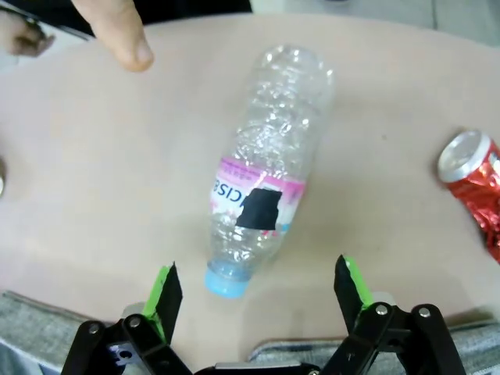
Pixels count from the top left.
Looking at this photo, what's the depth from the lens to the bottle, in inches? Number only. 6.2
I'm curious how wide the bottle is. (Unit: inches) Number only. 2.1
